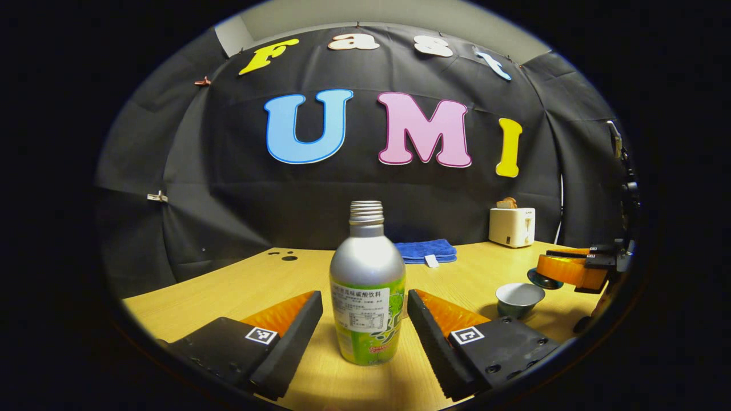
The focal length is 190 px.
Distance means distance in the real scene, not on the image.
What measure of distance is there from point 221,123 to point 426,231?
99.6 centimetres

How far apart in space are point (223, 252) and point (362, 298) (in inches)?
30.72

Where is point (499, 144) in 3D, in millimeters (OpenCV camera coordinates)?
(597, -323, 593)

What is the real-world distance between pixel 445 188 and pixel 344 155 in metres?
0.390

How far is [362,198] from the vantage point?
62.3 centimetres

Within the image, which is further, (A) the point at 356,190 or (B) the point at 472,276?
(A) the point at 356,190

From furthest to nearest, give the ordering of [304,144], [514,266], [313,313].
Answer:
[304,144], [514,266], [313,313]

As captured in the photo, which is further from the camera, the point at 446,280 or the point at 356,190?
the point at 356,190

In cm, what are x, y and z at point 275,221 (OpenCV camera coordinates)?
(-33.6, 5.5, 63.3)

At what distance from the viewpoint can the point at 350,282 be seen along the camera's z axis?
0.120m

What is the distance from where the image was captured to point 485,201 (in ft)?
2.143

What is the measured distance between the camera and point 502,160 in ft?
2.010

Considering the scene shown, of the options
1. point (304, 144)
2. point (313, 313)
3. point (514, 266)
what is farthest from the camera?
point (304, 144)

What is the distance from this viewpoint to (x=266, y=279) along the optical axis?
0.382 metres

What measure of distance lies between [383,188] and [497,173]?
0.526 metres

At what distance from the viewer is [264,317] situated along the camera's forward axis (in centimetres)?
8.6

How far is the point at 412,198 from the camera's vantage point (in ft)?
2.069

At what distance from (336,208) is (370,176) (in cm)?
17.2

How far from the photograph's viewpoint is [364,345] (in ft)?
0.383

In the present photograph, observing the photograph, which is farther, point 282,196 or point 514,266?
point 282,196

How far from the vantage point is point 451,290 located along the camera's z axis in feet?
1.052

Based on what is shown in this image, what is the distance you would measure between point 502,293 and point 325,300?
1.024 ft

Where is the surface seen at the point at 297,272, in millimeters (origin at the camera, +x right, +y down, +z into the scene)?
(-183, 199, 452)
